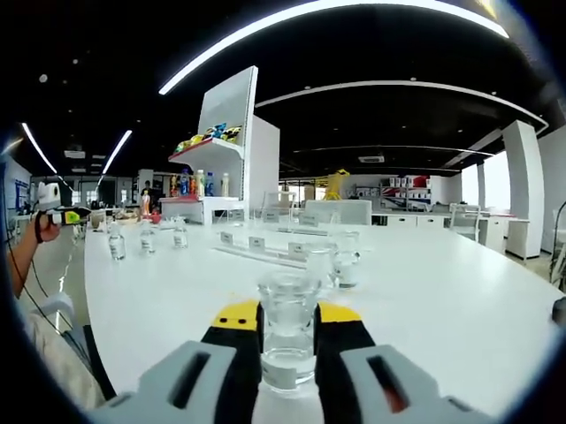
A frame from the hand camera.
**What's the z-distance of the point at (x=407, y=264) from the camera?
A. 11 cm
B. 6 cm
C. 36 cm
D. 20 cm**
C

**The point at (x=182, y=223) vs the point at (x=273, y=321): is the first one farther from the camera?
A. No
B. Yes**
B

**Looking at this photo, would you say the point at (x=417, y=83) is nearer to the camera than the point at (x=143, y=269)?
A. No
B. Yes**
A

**Check: the point at (x=206, y=263) nearer than 80 cm to camera?
A. Yes
B. No**
A

